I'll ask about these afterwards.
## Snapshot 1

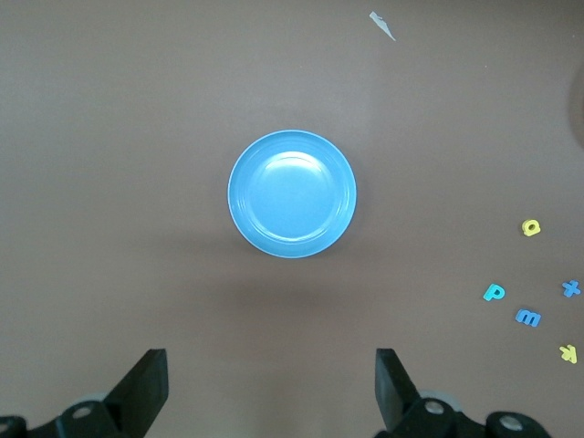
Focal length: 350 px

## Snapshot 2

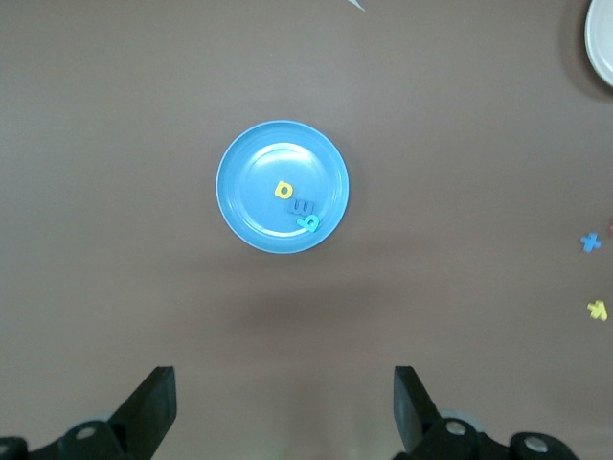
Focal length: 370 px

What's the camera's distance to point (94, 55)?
536 millimeters
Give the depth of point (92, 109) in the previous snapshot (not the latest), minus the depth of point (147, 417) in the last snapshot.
416 millimeters
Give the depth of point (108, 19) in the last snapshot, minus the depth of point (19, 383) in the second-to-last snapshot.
-82 millimeters
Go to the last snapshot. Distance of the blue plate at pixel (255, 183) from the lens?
568 millimeters
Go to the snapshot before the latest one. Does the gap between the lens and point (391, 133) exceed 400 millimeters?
yes
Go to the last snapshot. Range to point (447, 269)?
605 millimeters
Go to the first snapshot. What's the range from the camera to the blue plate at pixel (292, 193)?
562 millimeters
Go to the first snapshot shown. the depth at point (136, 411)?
121 millimeters
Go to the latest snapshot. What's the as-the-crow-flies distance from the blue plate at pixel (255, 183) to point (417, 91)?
280 millimeters
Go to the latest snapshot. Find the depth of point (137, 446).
118 millimeters
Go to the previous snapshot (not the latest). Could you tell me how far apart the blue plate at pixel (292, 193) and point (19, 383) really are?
576 millimeters
